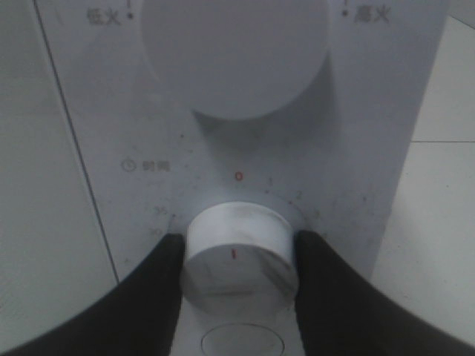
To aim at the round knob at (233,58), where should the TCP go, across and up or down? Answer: 2 mm to the left, 65 mm up.
